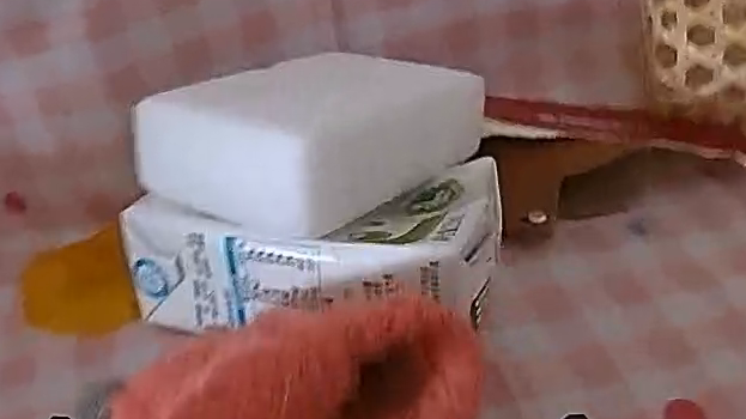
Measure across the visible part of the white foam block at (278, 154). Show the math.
Actual size: about 11.4 cm
Edges: (143, 187), (483, 105)
Apparent size = sqrt((483 - 143)^2 + (187 - 105)^2) = 350 px
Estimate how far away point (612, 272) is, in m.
0.245
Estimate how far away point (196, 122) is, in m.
0.203
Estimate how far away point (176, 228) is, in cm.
21.4
